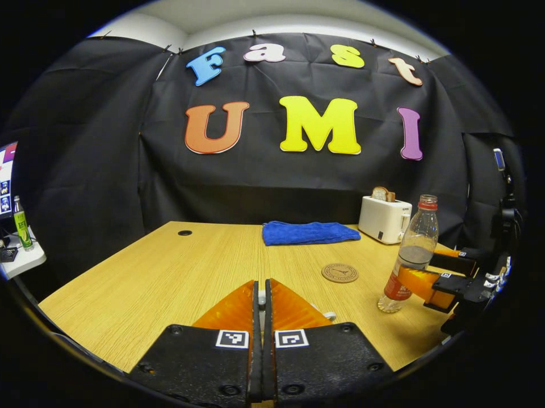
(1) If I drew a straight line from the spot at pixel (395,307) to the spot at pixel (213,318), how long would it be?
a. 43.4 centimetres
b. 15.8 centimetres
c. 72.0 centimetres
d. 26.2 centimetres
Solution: d. 26.2 centimetres
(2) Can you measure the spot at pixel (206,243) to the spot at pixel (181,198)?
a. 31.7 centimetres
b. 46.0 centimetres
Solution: a. 31.7 centimetres
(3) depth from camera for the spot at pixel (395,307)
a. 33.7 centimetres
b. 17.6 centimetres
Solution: b. 17.6 centimetres
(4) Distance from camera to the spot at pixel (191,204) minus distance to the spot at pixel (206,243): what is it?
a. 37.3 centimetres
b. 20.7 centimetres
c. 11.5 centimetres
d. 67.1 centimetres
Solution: b. 20.7 centimetres
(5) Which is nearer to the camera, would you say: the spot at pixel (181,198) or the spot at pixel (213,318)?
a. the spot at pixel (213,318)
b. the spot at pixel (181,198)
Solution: a. the spot at pixel (213,318)
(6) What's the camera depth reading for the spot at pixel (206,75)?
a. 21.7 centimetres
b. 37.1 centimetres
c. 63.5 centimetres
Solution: c. 63.5 centimetres
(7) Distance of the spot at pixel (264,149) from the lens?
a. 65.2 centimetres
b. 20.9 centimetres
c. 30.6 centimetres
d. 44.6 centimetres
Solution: a. 65.2 centimetres
